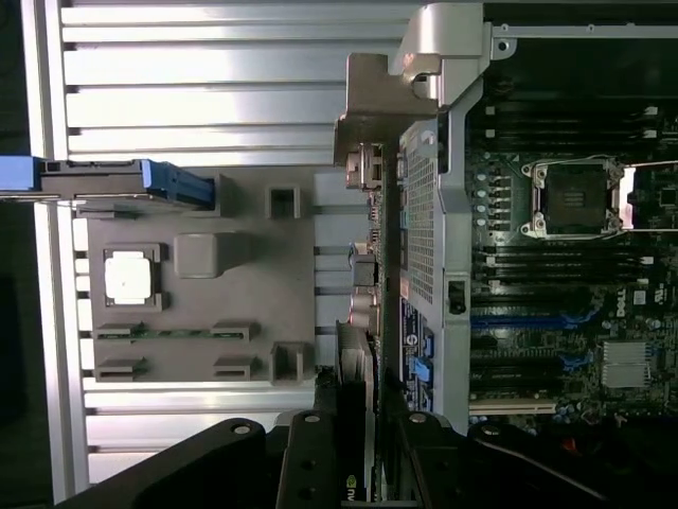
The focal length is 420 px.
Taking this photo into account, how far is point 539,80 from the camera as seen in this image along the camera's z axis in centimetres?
33.3

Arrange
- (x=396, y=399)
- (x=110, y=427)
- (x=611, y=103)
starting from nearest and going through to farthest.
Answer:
1. (x=396, y=399)
2. (x=611, y=103)
3. (x=110, y=427)

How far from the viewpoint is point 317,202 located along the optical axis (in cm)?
40.6

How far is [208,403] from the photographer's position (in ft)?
1.371

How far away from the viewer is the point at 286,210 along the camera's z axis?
381 mm

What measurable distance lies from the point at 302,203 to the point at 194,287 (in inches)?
5.40

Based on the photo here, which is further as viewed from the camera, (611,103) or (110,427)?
(110,427)

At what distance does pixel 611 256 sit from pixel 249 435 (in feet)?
1.344

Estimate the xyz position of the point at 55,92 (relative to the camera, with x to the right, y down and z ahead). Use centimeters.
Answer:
(-27.1, -16.0, 39.6)

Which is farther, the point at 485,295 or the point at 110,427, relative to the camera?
the point at 110,427

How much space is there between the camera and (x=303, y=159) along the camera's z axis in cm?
40.3

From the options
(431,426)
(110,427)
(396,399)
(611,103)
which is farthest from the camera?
(110,427)

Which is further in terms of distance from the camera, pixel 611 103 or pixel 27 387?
pixel 27 387

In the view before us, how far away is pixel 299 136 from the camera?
1.318 ft

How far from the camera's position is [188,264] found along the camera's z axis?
264mm

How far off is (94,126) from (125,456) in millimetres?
331

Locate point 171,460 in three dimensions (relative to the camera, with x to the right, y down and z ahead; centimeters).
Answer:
(-3.4, 4.1, 8.5)

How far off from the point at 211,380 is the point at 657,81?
0.473 metres

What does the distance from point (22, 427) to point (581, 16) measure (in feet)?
5.353

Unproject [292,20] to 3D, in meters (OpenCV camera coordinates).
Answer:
(-0.043, -0.227, 0.394)

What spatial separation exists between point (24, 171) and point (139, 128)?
0.571ft

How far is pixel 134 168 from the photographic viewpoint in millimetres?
250

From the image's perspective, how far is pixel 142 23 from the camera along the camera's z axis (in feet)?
1.296
